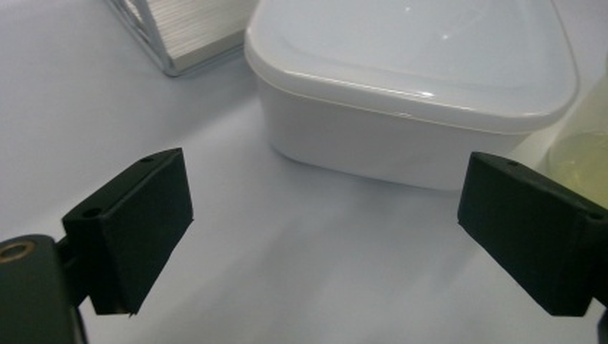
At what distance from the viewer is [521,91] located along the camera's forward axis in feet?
0.370

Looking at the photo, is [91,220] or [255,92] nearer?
[91,220]

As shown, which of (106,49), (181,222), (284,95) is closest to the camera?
(181,222)

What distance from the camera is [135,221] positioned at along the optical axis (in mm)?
71

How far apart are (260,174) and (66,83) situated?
0.139 m

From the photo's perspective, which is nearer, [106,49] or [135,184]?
[135,184]

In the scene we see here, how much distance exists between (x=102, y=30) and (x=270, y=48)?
174 mm

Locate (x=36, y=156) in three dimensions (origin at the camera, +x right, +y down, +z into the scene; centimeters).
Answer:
(-14.0, -0.8, 16.2)

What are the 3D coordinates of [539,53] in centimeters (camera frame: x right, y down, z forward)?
(9.6, -4.8, 12.5)

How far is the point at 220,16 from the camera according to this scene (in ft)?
0.682

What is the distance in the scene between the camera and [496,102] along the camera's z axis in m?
0.110

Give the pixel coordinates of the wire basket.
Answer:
(178, 33)

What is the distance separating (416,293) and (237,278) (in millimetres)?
77

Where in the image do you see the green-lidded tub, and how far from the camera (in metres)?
(584, 136), 0.183 metres

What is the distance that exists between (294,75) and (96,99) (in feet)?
0.461

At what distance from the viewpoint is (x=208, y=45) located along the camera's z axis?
7.59 inches

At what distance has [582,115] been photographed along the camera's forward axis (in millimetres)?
192

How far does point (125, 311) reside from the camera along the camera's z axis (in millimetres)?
69

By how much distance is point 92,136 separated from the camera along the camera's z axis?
170 mm
